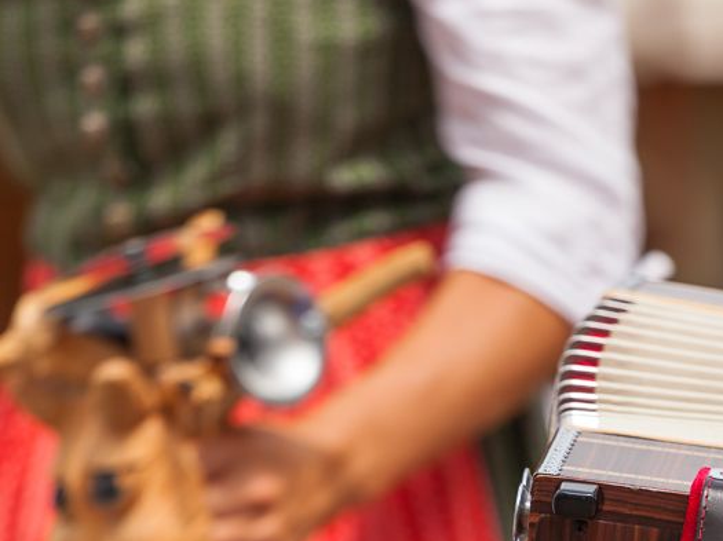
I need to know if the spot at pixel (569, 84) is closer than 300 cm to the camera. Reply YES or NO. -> YES.
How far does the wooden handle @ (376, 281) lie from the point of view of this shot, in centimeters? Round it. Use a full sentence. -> The camera is separated from the wooden handle @ (376, 281) by 189 cm.
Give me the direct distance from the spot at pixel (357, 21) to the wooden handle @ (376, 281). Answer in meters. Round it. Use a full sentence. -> The segment joining the spot at pixel (357, 21) and the wooden handle @ (376, 281) has a length of 0.20 m.
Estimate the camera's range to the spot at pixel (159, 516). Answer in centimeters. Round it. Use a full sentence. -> The spot at pixel (159, 516) appears at a camera distance of 182 cm.
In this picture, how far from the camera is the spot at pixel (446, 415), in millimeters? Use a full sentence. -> The depth of the spot at pixel (446, 415) is 1934 mm.
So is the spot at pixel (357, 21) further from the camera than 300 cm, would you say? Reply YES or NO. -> NO.
